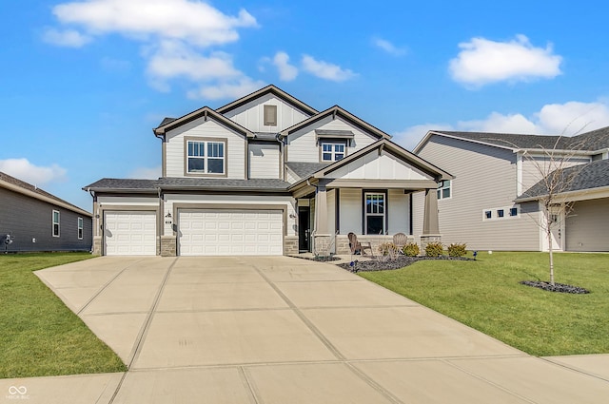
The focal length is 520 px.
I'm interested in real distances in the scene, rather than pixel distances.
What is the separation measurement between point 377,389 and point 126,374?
124 inches

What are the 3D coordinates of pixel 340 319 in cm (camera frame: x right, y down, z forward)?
(67, 221, 969)

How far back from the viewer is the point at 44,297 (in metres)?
10.8

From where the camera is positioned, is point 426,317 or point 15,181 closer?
point 426,317

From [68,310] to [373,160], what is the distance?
1354 centimetres

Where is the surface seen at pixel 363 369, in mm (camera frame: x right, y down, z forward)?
(796, 2242, 6930)

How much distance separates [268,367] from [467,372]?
2.67m

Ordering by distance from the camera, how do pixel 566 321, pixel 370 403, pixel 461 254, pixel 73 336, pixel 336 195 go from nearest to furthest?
pixel 370 403, pixel 73 336, pixel 566 321, pixel 461 254, pixel 336 195

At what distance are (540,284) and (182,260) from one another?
12.2 m

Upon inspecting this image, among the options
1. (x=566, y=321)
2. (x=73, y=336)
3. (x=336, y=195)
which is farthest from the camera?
(x=336, y=195)

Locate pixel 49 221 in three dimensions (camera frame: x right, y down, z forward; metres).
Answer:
(-14.31, 1.12, 29.00)

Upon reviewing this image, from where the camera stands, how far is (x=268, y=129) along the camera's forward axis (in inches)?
1029

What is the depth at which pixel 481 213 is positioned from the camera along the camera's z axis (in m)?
27.6

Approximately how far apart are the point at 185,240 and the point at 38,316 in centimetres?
1317

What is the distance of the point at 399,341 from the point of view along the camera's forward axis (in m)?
8.38

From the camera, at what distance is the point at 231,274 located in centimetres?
1482

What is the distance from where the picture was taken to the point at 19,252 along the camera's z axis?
24125 millimetres

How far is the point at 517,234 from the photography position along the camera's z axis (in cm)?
2505

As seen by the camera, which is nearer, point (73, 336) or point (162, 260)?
point (73, 336)

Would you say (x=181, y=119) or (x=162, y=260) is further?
(x=181, y=119)

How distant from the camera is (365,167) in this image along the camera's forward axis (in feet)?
67.1

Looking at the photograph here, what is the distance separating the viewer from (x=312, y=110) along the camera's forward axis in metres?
26.6

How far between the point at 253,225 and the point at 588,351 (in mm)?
16357
